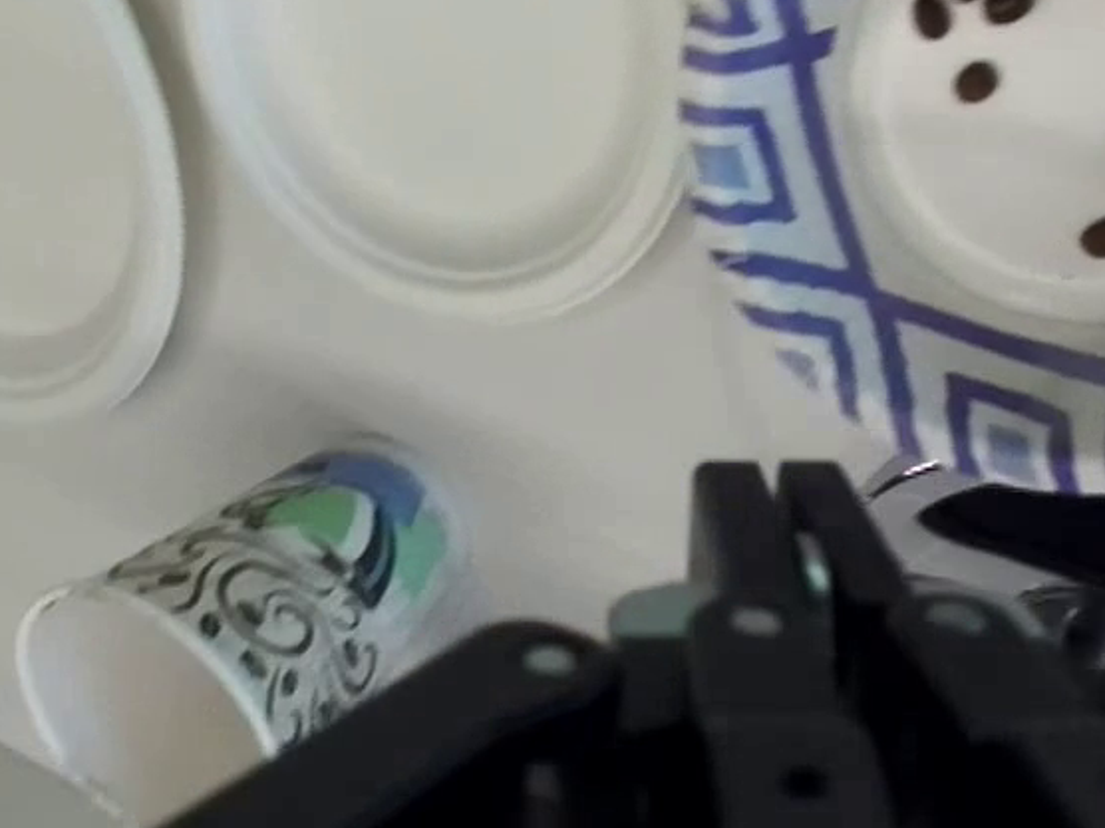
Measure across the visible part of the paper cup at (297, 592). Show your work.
True span ≈ 13.0 cm
Edges: (47, 742), (446, 505)
Span in pixels = √((446 - 47)² + (742 - 505)²) = 464 px
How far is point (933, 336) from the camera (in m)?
0.32
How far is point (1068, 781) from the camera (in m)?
0.10
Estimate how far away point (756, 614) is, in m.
0.13
